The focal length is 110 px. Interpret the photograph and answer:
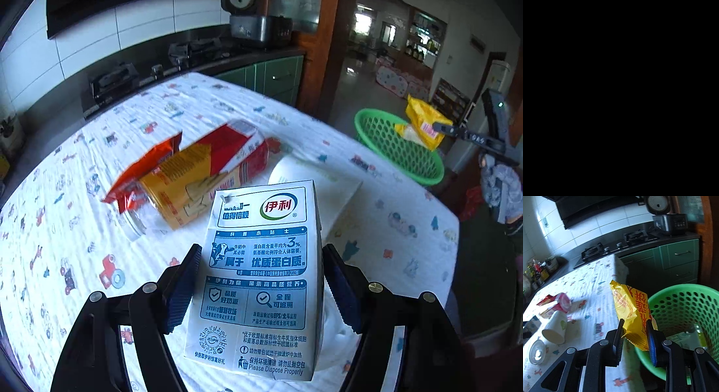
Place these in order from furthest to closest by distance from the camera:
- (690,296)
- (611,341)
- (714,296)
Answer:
(690,296)
(714,296)
(611,341)

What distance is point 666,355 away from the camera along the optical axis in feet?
0.21

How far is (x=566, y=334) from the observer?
0.28 metres

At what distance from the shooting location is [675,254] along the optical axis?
74.7 centimetres

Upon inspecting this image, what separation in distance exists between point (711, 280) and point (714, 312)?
2.687ft

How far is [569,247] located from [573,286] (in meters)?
0.91

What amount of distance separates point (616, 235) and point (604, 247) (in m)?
0.24

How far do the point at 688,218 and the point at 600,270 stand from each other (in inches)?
40.42

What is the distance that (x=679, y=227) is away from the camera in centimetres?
65.1

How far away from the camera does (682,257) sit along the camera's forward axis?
76.4 cm

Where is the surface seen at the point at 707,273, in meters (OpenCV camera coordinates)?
(0.794, -0.200, 0.773)

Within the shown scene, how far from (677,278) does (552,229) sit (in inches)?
59.26

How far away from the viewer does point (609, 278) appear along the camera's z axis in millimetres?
438

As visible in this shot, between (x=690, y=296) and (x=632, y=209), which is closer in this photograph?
(x=690, y=296)

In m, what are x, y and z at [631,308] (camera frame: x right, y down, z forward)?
(0.011, 0.015, 0.116)

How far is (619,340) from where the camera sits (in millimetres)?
83

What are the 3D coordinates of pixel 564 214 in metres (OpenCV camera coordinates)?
(-0.643, -0.836, 0.818)

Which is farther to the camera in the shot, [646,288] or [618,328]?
[646,288]

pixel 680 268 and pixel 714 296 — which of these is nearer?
pixel 714 296

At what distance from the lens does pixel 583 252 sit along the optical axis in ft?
3.07

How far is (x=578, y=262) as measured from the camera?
920mm

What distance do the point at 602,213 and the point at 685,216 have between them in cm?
83.7

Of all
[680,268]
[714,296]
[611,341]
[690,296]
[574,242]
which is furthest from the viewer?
[574,242]
